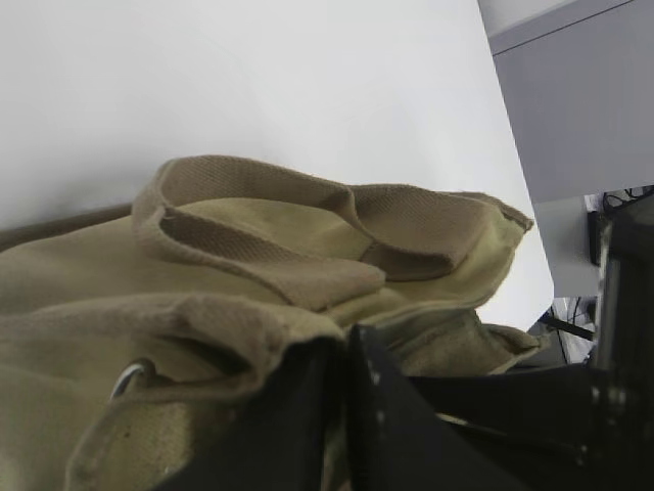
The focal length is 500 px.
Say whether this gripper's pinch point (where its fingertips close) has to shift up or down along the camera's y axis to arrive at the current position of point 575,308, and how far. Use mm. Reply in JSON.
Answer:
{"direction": "down", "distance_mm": 147}

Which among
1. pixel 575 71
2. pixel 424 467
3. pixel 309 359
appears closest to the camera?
pixel 424 467

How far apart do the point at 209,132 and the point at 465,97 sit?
1.054 ft

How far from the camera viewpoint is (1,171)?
0.649 ft

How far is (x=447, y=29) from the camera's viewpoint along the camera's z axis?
1.645 ft

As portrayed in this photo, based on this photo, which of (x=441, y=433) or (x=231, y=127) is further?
(x=231, y=127)

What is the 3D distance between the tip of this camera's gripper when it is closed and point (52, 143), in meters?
0.17

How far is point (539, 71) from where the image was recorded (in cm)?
78.1

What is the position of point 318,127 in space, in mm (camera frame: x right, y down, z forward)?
(-6, -69, 341)

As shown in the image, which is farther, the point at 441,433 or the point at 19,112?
the point at 19,112

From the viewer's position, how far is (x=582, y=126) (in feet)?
2.58

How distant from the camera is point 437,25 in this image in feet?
1.60

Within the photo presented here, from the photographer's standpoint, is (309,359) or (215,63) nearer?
(309,359)

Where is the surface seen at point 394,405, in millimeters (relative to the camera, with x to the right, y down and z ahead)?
(11, 29, 83)

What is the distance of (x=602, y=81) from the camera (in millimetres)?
739

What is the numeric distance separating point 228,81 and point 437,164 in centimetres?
22.5

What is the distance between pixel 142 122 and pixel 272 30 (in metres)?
0.12

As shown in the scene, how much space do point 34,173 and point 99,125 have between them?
38mm

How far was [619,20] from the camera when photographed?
69.0cm

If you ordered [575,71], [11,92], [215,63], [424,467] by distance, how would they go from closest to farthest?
[424,467] → [11,92] → [215,63] → [575,71]

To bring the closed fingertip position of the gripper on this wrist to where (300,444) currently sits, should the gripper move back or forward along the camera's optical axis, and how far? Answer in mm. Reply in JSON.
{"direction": "back", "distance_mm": 49}

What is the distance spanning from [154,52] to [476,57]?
0.39 metres

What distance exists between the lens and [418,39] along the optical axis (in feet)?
1.50

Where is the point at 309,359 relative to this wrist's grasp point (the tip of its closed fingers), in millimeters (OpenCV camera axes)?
(-6, -10, -23)

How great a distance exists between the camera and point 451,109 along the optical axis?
1.582 feet

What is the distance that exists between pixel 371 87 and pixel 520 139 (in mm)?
543

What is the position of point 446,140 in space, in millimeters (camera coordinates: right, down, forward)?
(110, -82, 467)
